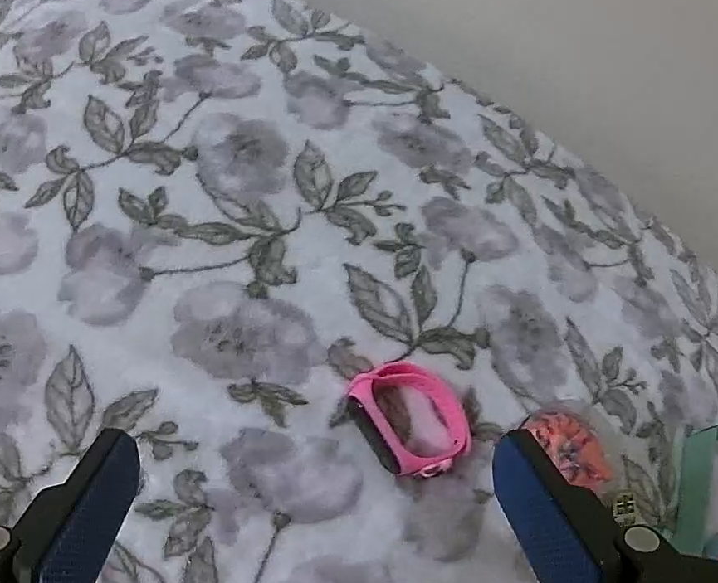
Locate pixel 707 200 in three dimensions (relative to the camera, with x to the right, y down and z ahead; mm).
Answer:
(335, -87, 399)

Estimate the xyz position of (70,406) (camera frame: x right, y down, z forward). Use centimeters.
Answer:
(-13.5, 5.5, 20.9)

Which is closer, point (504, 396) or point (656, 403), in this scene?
point (504, 396)

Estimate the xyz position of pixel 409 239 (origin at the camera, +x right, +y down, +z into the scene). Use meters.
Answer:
(0.031, -0.032, 0.312)

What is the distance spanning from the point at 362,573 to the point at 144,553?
100mm

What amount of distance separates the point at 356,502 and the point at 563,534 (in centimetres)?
16.5

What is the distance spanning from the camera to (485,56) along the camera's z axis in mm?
414

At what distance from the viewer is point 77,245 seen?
248 millimetres

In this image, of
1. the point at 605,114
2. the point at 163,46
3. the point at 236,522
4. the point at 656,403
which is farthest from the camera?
the point at 605,114

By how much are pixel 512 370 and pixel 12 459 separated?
271 millimetres

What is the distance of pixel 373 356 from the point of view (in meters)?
0.267

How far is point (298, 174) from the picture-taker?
312mm

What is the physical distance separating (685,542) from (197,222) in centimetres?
36.4

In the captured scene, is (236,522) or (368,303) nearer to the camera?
(236,522)

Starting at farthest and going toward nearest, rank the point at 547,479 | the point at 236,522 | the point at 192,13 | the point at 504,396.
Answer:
the point at 192,13 > the point at 504,396 > the point at 236,522 > the point at 547,479

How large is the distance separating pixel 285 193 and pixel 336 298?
75 mm

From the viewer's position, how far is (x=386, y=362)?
0.878ft

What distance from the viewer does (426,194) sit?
33.4 cm

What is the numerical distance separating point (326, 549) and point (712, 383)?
32.2 cm

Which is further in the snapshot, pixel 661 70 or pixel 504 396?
pixel 661 70

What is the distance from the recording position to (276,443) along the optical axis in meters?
0.232

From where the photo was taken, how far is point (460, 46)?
41.7cm

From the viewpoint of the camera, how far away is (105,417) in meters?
0.212
